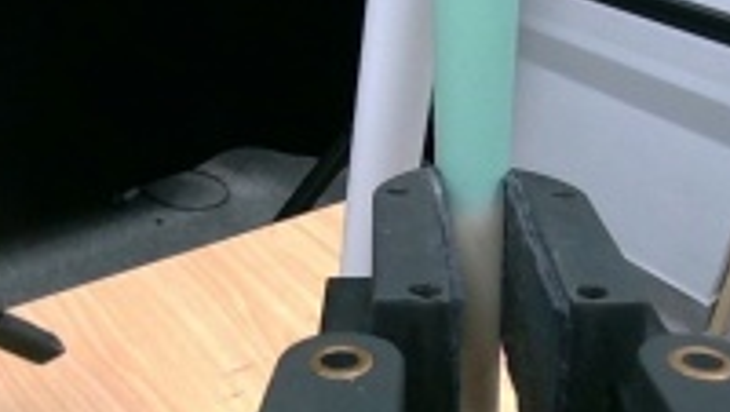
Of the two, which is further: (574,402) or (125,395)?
(125,395)

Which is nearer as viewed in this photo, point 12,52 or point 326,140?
point 12,52

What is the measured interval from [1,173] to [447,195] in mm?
1668

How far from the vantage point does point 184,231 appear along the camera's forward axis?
72.17 inches

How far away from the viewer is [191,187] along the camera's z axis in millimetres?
2003

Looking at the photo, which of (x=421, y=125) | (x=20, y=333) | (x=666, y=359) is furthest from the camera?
(x=20, y=333)

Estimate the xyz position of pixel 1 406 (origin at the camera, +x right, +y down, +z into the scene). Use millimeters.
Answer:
(-227, 126, 512)

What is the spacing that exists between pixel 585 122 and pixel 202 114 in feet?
2.871

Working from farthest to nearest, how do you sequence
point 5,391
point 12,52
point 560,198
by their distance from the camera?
point 12,52 > point 5,391 > point 560,198

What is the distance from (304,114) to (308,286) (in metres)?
1.437

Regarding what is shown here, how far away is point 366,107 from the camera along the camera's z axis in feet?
0.657

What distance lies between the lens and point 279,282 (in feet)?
2.142

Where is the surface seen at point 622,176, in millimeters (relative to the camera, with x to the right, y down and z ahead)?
(569, -65, 1722)

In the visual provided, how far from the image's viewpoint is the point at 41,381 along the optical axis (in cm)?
53.6

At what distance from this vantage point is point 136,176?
1816 mm

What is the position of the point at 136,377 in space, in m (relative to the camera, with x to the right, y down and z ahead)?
(-0.153, 0.115, 0.546)

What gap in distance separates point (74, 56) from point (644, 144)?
1.179 meters

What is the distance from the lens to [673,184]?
63.91 inches

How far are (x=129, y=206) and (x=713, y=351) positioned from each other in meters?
1.922

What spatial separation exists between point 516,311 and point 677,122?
1623 millimetres

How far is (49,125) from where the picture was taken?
1622mm

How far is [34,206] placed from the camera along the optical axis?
168.3cm

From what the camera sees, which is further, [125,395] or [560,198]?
[125,395]
